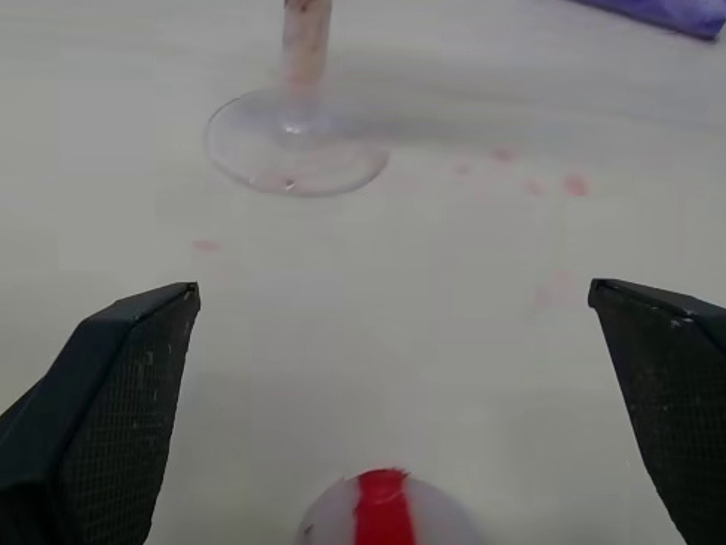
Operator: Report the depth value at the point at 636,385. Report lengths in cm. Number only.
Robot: 9.2
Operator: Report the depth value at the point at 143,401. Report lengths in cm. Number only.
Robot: 7.6
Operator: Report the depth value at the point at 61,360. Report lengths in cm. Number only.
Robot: 6.8
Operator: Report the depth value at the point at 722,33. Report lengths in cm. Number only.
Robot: 36.8
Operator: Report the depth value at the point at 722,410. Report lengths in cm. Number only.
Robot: 7.2
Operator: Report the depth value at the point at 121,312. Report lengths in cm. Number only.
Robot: 8.0
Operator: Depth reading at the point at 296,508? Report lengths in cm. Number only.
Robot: 12.0
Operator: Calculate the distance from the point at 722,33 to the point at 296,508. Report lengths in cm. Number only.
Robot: 39.9
